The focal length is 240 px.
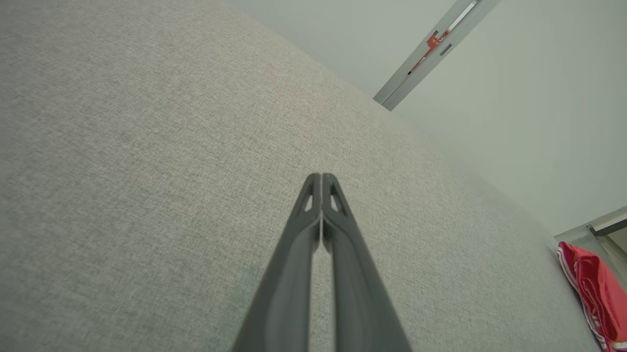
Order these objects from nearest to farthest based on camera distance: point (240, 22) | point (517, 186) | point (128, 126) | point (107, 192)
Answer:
point (107, 192)
point (128, 126)
point (240, 22)
point (517, 186)

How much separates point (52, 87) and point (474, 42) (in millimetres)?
795

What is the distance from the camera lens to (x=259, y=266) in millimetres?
153

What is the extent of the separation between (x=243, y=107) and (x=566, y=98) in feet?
2.964

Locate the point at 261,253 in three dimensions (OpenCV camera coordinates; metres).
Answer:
(-0.034, 0.057, 0.158)

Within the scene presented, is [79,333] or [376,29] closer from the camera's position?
[79,333]

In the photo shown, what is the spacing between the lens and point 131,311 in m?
0.113

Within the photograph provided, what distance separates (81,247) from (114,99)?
0.346 feet

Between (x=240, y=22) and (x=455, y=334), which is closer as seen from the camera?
(x=455, y=334)

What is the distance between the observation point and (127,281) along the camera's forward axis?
118 millimetres

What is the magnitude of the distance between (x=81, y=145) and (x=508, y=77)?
0.877 metres

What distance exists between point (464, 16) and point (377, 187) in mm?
590

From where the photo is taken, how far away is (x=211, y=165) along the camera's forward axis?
17.4cm

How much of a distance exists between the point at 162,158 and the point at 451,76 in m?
0.751

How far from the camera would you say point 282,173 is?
202 mm

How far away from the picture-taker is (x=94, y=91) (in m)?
0.162

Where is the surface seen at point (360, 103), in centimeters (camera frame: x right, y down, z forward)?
(7.5, -10.3, 37.9)

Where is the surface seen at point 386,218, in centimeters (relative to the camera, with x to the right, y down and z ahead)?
(7.3, 5.0, 23.5)

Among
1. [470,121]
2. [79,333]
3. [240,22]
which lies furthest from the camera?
[470,121]

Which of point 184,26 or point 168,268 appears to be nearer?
point 168,268

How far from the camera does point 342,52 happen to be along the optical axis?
67.2 cm

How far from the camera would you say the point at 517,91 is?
65.5 cm

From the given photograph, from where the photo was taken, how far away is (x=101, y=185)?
0.134 metres
